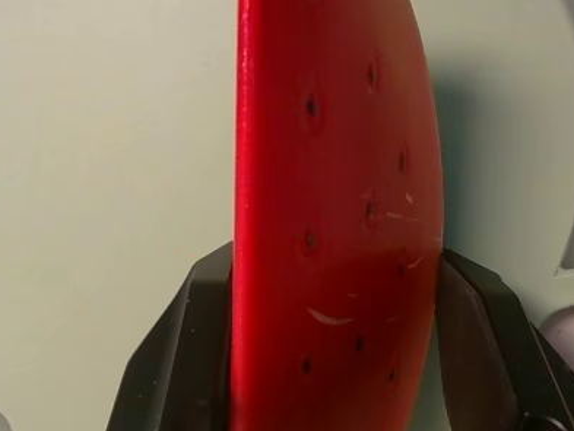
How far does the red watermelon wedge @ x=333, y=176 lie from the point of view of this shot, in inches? Estimated at 3.3in.
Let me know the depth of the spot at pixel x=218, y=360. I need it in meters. Maybe 0.084m.
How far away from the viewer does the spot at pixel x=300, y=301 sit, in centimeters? Its depth is about 8.2cm.
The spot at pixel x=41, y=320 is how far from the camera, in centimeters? 16.8cm, roughly.
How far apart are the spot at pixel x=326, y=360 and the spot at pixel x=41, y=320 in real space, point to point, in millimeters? About 111mm.
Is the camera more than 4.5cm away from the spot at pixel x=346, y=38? yes
